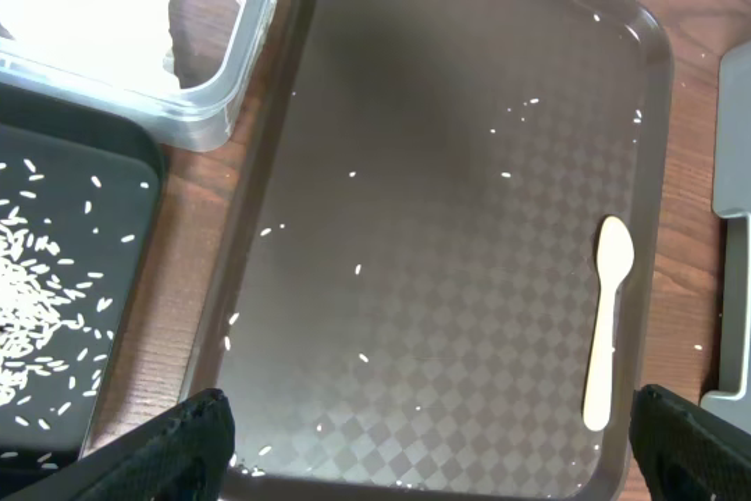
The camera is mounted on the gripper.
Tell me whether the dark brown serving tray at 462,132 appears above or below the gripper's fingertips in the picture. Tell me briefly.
In the picture, the dark brown serving tray at 462,132 is above the gripper's fingertips.
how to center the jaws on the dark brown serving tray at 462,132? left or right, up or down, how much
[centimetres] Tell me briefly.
Translate 2.5 cm right and 0.7 cm up.
